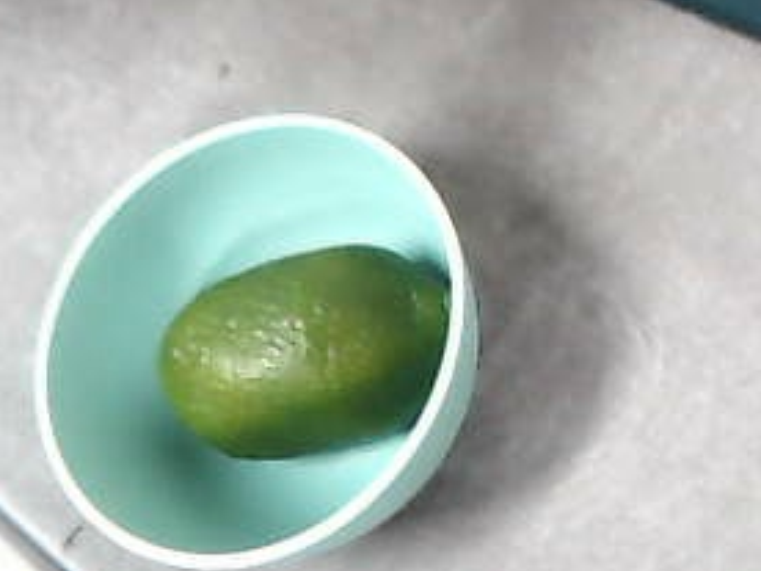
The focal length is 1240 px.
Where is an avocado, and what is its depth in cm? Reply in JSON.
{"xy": [310, 348], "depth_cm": 30.8}
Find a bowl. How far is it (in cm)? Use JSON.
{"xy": [117, 335], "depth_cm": 34.2}
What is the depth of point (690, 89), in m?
0.353
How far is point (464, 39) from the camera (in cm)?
38.5
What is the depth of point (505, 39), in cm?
38.0
